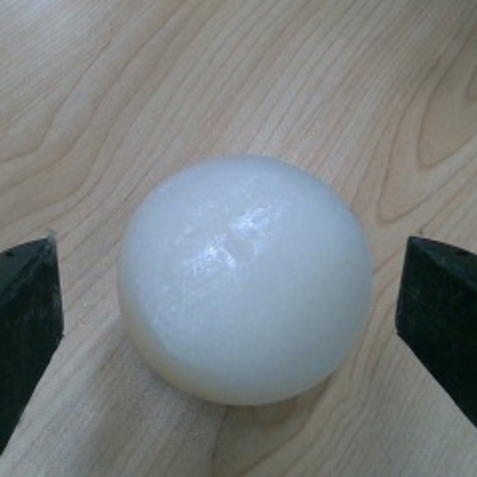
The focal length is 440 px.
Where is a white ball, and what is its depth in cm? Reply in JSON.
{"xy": [245, 277], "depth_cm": 10.2}
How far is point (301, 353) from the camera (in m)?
0.098
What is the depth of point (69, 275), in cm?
14.3
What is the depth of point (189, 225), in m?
0.108
